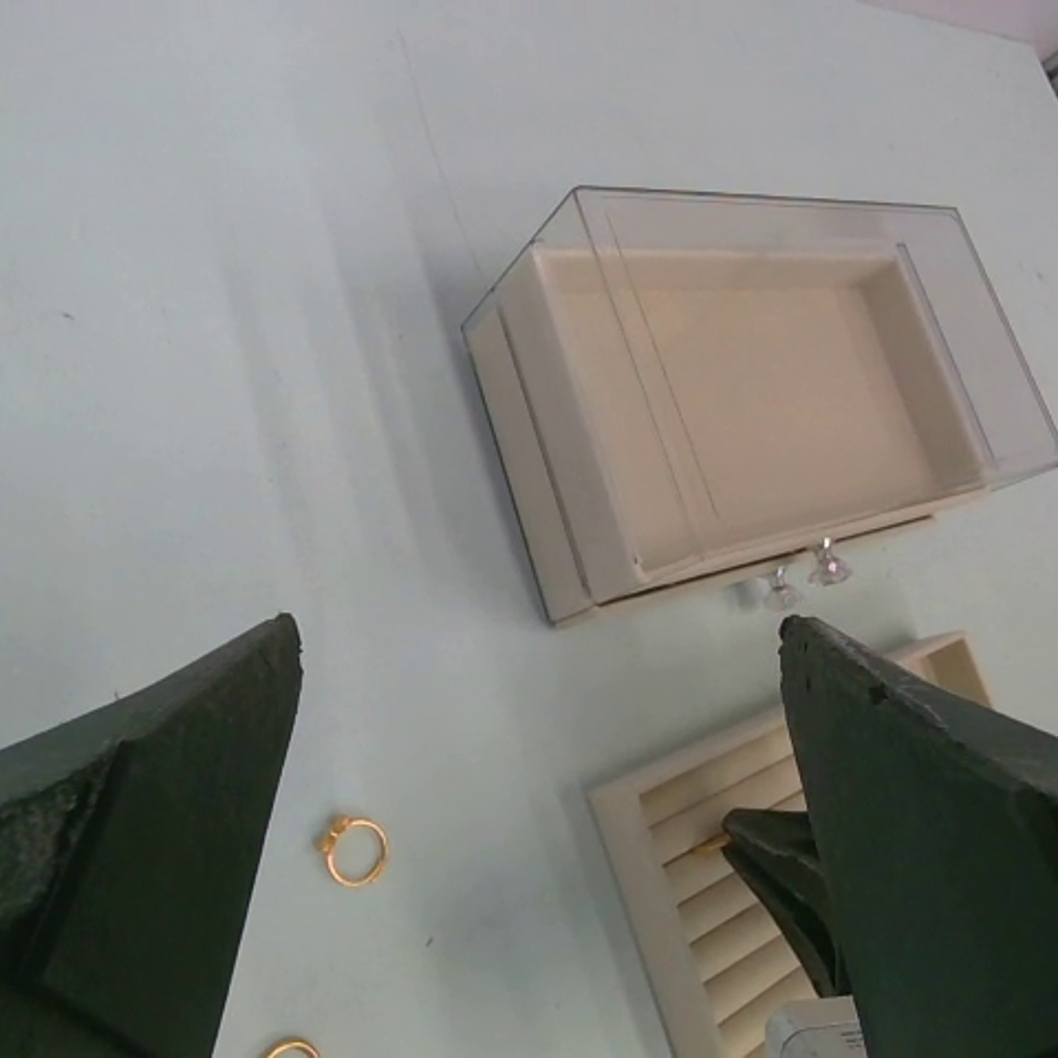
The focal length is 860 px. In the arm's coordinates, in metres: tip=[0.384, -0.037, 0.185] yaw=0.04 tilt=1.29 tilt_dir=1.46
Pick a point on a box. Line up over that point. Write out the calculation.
Box: at (730, 380)
Going straight down, the gripper lands at: (306, 755)
Gap right in the image ≈ 0.165 m
Gap up in the image ≈ 0.169 m
Image right, in the arm's axes = (cos(yaw), sin(yaw)) = (cos(0.04), sin(0.04)) = (0.999, 0.040)
Image up, in the arm's axes = (-sin(yaw), cos(yaw)) = (-0.040, 0.999)
Move = gap right × image right + gap up × image up = 0.165 × (0.999, 0.040) + 0.169 × (-0.040, 0.999) = (0.158, 0.175) m
Goal = tip + move = (0.384, -0.037) + (0.158, 0.175) = (0.542, 0.138) m
Length of the move = √(0.158² + 0.175²) = 0.236 m
Lined up before moving (within 0.02 m)? 0.236 ≥ 0.02, so no
